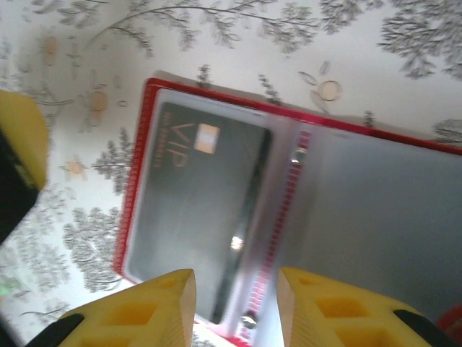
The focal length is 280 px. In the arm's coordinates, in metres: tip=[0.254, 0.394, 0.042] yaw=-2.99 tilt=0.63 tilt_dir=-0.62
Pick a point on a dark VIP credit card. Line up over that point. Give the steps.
Dark VIP credit card: at (209, 157)
Spot straight below the gripper: (265, 258)
Offset right in the image ~ -0.024 m
Offset up in the image ~ 0.043 m
Image right, in the arm's axes = (cos(yaw), sin(yaw)) = (cos(-2.99), sin(-2.99)) = (-0.989, -0.151)
Image up, in the arm's axes = (-sin(yaw), cos(yaw)) = (0.151, -0.989)
Move = offset right * image right + offset up * image up = -0.024 * (-0.989, -0.151) + 0.043 * (0.151, -0.989) = (0.030, -0.039) m
Goal = tip + move = (0.254, 0.394) + (0.030, -0.039) = (0.284, 0.355) m
Distance to move = sqrt(0.030**2 + (-0.039)**2) = 0.049 m
Lined up already (within 0.02 m)? 0.049 >= 0.02, so no
